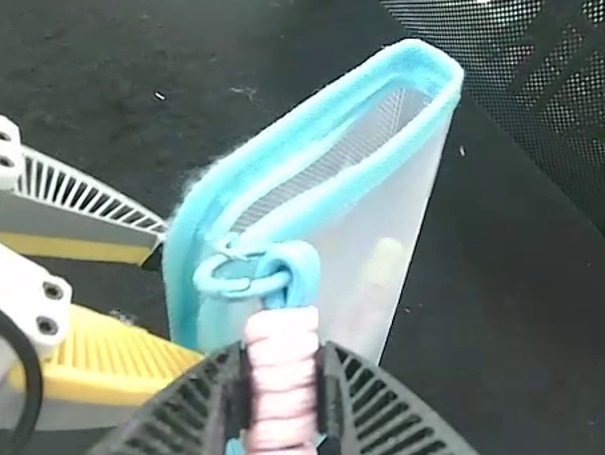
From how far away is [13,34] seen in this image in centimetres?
43.1

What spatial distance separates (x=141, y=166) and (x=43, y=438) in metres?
0.177

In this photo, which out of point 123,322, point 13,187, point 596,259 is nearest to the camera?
point 13,187

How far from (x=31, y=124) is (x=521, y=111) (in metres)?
0.397

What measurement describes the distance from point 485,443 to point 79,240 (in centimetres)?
26.6

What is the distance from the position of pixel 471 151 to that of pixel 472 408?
214 millimetres

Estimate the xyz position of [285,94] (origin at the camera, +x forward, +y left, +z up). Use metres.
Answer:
(0.467, 0.013, 0.102)

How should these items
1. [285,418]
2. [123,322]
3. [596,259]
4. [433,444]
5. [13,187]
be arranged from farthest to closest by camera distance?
[596,259], [123,322], [13,187], [285,418], [433,444]

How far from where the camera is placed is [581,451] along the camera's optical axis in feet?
1.206

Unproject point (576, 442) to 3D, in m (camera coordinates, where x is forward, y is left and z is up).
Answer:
(0.370, -0.172, -0.135)

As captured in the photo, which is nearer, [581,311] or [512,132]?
[581,311]

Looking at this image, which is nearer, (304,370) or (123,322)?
(304,370)

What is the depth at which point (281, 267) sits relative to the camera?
0.140 meters

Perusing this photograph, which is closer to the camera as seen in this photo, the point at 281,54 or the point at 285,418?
the point at 285,418

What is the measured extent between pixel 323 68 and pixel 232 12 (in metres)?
0.086

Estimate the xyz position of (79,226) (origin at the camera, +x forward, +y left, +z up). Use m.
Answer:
(0.210, 0.076, 0.000)

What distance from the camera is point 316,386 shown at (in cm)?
13.2

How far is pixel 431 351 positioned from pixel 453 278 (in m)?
0.061

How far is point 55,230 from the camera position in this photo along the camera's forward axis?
0.206 meters

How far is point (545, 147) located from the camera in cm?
53.8

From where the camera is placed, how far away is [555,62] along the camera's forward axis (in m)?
0.492

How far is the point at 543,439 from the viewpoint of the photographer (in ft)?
1.199

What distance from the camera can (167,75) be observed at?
446 millimetres
